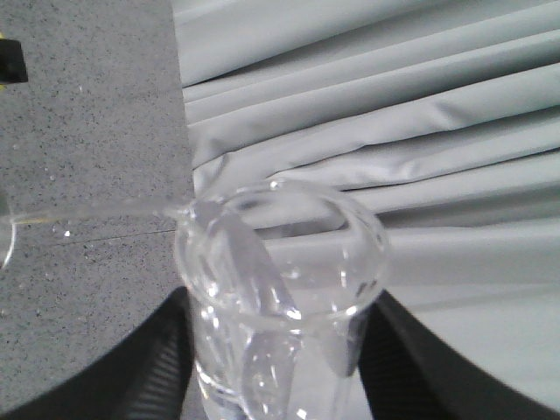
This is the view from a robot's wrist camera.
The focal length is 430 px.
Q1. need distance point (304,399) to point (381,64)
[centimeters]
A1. about 48.0cm

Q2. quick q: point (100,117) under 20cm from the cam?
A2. no

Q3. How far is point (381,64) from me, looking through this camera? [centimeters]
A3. about 51.4cm

